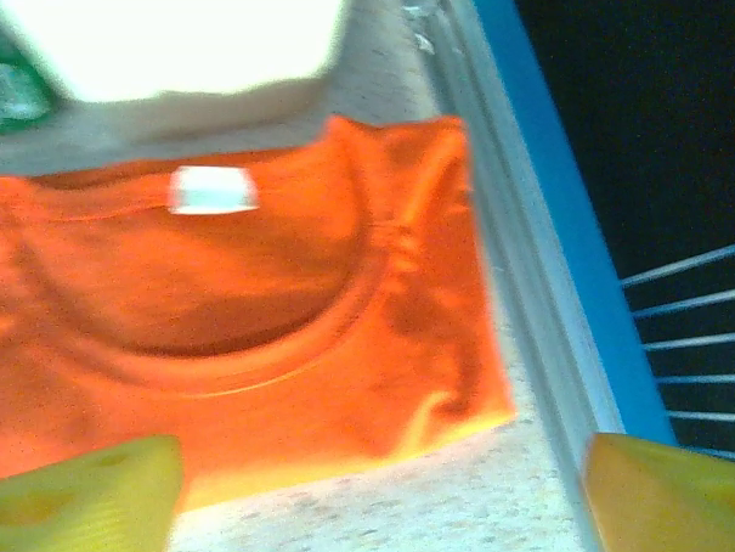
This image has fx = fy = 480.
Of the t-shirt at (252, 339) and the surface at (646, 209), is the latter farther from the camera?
yes
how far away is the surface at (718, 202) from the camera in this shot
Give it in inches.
7.8 in
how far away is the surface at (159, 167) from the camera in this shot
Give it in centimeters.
18.5 cm
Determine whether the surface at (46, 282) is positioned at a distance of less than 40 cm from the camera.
yes
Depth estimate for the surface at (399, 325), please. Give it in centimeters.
20.1 cm
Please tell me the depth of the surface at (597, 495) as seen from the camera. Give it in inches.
3.4 in
